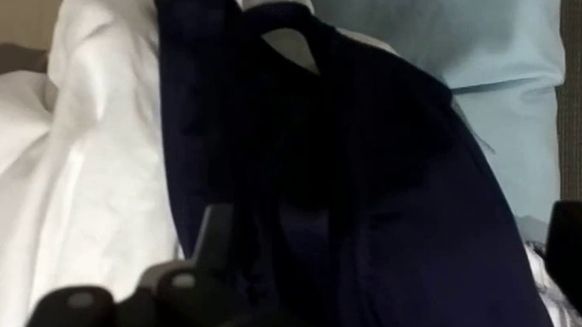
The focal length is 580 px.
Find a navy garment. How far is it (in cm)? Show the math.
Location: (377, 243)
Edges: (166, 170), (488, 166)
Size in pixels = sqrt((488 - 166)^2 + (170 - 166)^2) = 322 px
Physical size: about 15.9 cm
Depth = focal length * physical size / size in pixels = 580 * 15.9 / 322 = 28.6 cm
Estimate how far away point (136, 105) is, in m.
0.25
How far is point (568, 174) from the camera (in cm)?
126.5
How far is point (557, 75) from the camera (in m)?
0.38
